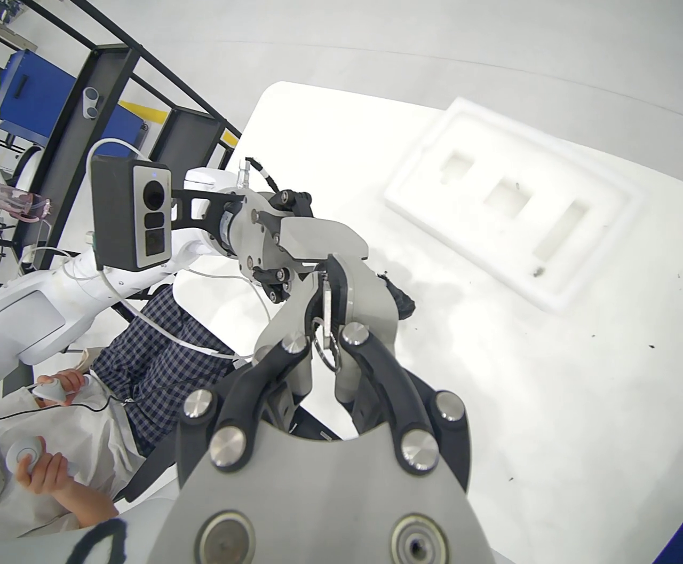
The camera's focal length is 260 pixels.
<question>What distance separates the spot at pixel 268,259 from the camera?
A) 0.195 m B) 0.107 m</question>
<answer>A) 0.195 m</answer>
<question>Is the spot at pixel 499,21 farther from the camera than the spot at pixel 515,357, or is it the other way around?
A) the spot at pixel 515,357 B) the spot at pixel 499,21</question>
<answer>B) the spot at pixel 499,21</answer>
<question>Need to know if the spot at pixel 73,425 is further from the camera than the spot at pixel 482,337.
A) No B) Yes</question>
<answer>B) Yes</answer>
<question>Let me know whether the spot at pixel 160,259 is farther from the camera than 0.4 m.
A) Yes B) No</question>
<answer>B) No</answer>
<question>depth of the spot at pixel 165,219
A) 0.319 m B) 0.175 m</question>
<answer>B) 0.175 m</answer>
